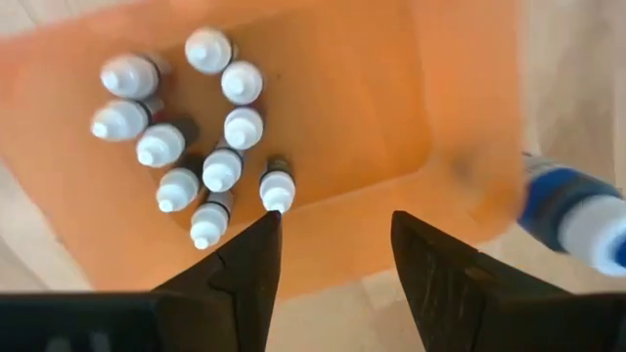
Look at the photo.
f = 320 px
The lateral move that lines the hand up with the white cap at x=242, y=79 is 1.6 inches left.
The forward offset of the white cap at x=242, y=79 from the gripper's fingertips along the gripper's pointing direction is 1.6 inches.
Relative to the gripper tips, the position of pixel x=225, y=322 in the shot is lower.
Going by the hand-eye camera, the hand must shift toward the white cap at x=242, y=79 up.
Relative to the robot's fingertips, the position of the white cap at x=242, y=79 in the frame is higher.
